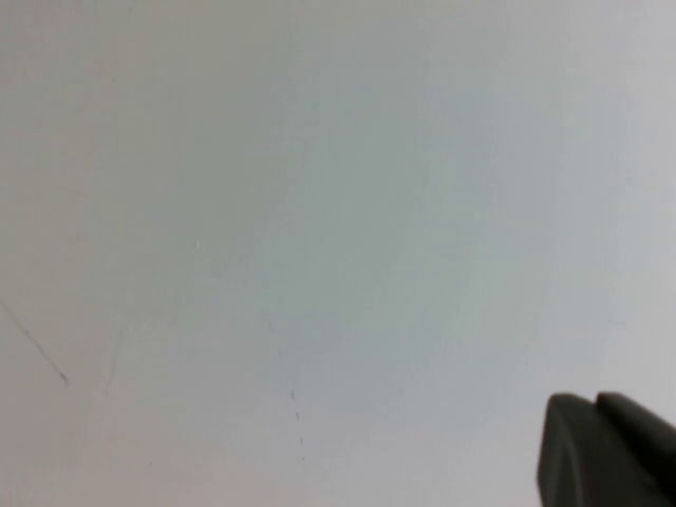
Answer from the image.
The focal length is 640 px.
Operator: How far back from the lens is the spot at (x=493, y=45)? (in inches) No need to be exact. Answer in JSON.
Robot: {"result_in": 22}
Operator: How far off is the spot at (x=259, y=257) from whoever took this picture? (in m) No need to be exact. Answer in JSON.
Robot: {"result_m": 0.56}
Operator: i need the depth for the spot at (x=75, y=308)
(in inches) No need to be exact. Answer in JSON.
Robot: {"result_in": 22}
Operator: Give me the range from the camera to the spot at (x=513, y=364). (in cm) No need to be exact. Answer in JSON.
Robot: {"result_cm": 59}
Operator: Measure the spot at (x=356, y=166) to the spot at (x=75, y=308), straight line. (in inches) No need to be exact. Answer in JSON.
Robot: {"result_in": 11}
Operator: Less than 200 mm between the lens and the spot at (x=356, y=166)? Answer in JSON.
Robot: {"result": false}
